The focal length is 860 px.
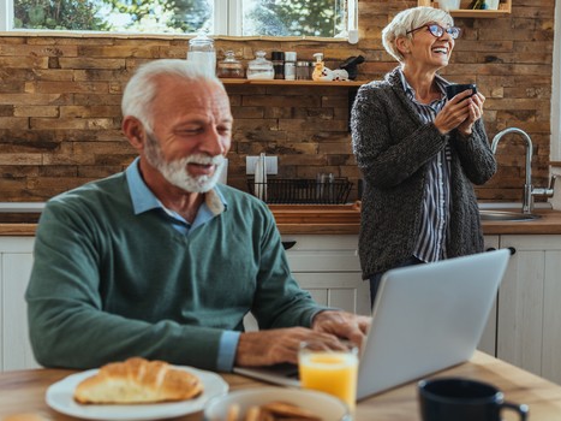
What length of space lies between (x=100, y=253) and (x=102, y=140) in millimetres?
1920

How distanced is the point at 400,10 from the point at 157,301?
86.4 inches

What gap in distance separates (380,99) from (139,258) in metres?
1.29

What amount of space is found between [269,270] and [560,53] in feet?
7.31

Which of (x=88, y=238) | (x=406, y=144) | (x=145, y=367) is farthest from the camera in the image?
(x=406, y=144)

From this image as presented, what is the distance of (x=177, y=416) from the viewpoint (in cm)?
112

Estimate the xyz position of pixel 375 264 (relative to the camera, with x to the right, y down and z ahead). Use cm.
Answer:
(29, 17, 268)

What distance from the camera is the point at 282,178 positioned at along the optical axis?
3494mm

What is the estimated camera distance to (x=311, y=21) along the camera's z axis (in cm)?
356

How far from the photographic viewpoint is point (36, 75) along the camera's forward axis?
3411 mm

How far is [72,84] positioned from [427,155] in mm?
1558

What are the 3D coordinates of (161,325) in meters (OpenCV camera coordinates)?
(-0.19, 0.18, 1.37)

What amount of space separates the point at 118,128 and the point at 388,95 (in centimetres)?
124

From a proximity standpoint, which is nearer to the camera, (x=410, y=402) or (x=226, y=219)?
(x=410, y=402)

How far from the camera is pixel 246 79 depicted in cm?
330

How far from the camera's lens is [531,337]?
3.07 metres

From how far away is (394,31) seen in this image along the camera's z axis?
2778 mm

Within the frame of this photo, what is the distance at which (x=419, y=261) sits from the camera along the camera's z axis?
8.74 ft

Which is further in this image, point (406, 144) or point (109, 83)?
point (109, 83)

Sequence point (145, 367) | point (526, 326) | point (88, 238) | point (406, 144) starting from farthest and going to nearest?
point (526, 326) > point (406, 144) > point (88, 238) > point (145, 367)

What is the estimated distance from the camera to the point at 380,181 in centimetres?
265

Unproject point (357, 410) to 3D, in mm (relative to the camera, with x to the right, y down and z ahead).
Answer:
(105, 272, 1176)

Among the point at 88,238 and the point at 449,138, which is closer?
the point at 88,238
